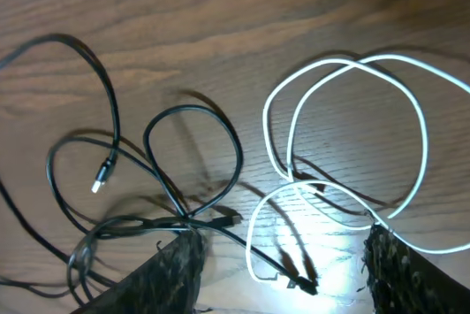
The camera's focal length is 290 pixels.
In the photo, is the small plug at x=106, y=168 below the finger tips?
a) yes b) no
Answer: b)
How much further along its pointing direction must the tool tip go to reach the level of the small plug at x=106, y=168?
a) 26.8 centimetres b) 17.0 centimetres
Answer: b)
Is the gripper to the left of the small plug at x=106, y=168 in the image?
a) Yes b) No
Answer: b)
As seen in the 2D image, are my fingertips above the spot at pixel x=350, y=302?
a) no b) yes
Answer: b)
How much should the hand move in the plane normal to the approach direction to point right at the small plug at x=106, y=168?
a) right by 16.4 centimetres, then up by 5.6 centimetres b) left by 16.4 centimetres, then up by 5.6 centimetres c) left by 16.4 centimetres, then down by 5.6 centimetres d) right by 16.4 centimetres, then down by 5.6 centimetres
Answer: c)
